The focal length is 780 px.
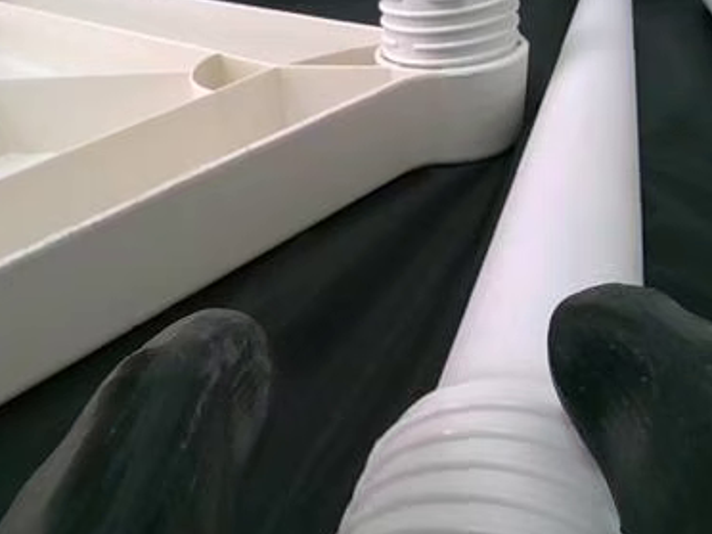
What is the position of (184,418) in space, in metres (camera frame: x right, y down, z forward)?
(-0.016, 0.014, 0.070)

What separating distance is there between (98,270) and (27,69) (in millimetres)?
261

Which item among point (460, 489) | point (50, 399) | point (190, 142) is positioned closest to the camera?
point (460, 489)

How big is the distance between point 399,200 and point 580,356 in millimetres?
158

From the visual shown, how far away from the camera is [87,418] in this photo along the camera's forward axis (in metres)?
0.072

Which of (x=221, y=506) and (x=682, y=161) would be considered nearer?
(x=221, y=506)

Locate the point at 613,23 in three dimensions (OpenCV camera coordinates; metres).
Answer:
(0.103, -0.098, 0.309)

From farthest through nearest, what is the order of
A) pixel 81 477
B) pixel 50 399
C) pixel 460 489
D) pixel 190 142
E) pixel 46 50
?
pixel 46 50
pixel 190 142
pixel 50 399
pixel 460 489
pixel 81 477

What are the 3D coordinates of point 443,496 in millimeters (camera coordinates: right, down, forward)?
(10, 27, 91)

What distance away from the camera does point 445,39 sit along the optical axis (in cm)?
25.1

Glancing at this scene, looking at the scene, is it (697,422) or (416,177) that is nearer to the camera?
(697,422)

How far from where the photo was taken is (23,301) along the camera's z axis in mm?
161

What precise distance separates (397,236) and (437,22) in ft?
0.253

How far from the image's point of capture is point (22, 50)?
394 mm

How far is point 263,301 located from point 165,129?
0.069 metres

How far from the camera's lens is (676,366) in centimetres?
7.3

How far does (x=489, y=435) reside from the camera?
99 millimetres

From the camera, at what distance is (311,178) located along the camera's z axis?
0.722 feet

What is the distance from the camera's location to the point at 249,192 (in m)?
0.202

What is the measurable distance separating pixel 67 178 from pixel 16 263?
60 mm

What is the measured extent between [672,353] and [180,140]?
189 mm

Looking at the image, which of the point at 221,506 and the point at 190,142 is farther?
the point at 190,142

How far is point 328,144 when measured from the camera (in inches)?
8.66
